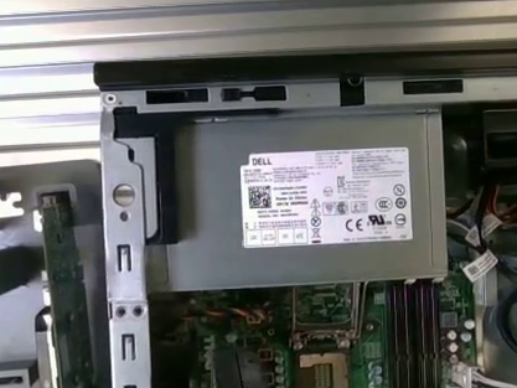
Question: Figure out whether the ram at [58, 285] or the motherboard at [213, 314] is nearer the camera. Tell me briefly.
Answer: The ram is nearer.

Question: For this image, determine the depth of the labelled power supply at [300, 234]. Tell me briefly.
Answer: 22 cm, roughly.

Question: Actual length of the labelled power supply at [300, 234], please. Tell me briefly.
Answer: Approximately 12 cm.

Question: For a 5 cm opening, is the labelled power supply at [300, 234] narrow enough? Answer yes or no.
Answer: no

